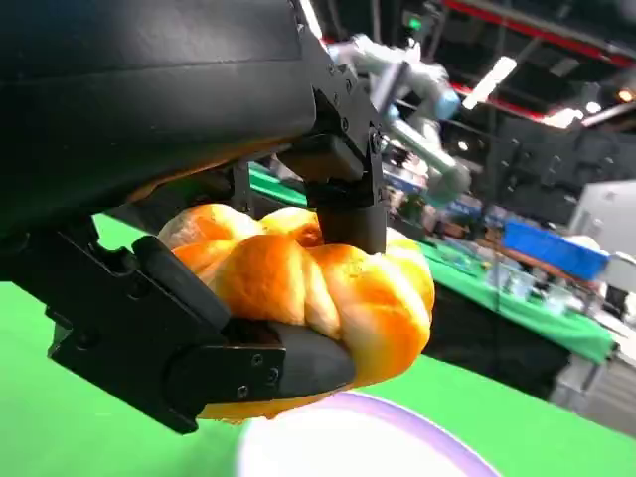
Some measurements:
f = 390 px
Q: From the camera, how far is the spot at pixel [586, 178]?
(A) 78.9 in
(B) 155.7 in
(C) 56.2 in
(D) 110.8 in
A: (A)
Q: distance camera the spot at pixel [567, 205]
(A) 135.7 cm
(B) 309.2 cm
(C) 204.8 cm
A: (C)
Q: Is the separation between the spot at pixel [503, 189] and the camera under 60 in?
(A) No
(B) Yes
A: (A)
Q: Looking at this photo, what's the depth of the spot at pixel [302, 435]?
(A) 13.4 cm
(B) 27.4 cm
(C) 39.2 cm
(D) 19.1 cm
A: (B)
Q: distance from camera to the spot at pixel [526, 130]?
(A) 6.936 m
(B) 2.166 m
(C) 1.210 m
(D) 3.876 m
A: (B)
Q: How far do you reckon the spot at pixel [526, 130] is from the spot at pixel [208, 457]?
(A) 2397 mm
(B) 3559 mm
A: (A)
